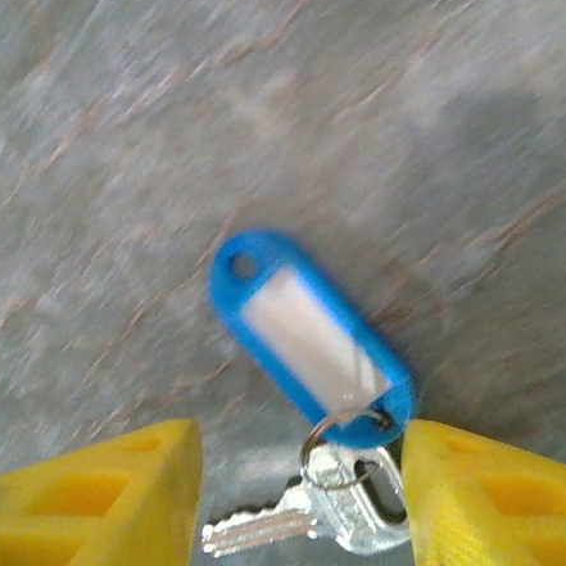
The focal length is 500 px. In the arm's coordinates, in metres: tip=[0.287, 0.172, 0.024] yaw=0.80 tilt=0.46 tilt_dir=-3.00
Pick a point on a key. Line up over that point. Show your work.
Key: at (342, 520)
Where the gripper would land: (314, 427)
Offset right in the image ≈ 0.006 m
Offset up in the image ≈ -0.021 m
Image right, in the arm's axes = (cos(yaw), sin(yaw)) = (cos(0.80), sin(0.80)) = (0.697, 0.717)
Image up, in the arm's axes = (-sin(yaw), cos(yaw)) = (-0.717, 0.697)
Move = offset right × image right + offset up × image up = 0.006 × (0.697, 0.717) + (-0.021) × (-0.717, 0.697) = (0.019, -0.010) m
Goal = tip + move = (0.287, 0.172) + (0.019, -0.010) = (0.306, 0.162) m
Length of the move = √(0.019² + (-0.010)²) = 0.021 m
Lined up already (within 0.02 m)? 0.021 ≥ 0.02, so no
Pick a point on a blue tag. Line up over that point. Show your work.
Blue tag: at (309, 335)
Where the gripper would land: (314, 427)
Offset right in the image ≈ -0.001 m
Offset up in the image ≈ 0.018 m
Image right, in the arm's axes = (cos(yaw), sin(yaw)) = (cos(0.80), sin(0.80)) = (0.697, 0.717)
Image up, in the arm's axes = (-sin(yaw), cos(yaw)) = (-0.717, 0.697)
Move = offset right × image right + offset up × image up = -0.001 × (0.697, 0.717) + 0.018 × (-0.717, 0.697) = (-0.014, 0.012) m
Goal = tip + move = (0.287, 0.172) + (-0.014, 0.012) = (0.273, 0.184) m
Length of the move = √((-0.014)² + 0.012²) = 0.018 m
Lined up already (within 0.02 m)? 0.018 < 0.02, so yes
